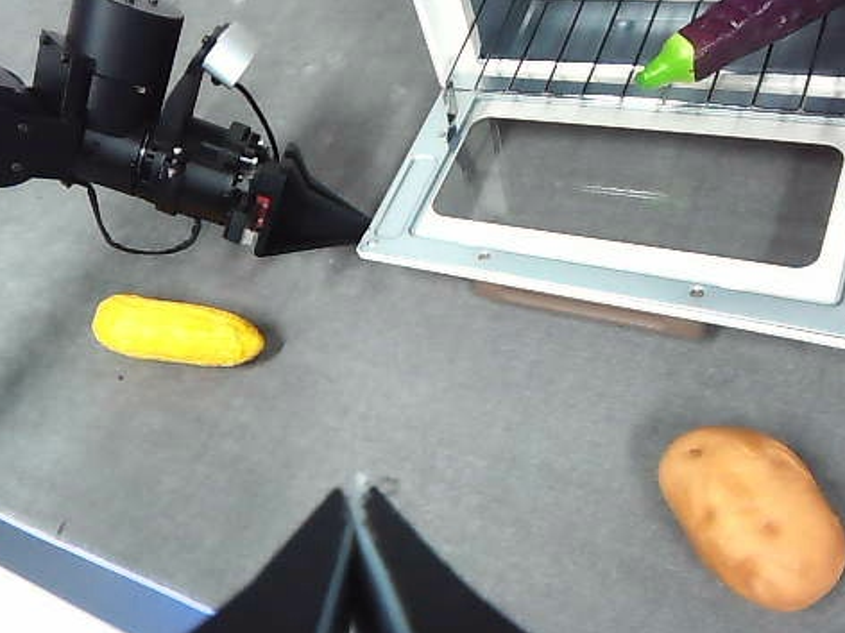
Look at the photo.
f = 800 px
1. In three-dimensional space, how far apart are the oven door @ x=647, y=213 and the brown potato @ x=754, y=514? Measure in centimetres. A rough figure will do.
23 centimetres
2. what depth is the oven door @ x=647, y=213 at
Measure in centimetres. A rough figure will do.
52 centimetres
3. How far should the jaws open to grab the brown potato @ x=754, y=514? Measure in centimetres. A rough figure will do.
6 centimetres
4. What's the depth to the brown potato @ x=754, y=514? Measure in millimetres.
356 millimetres
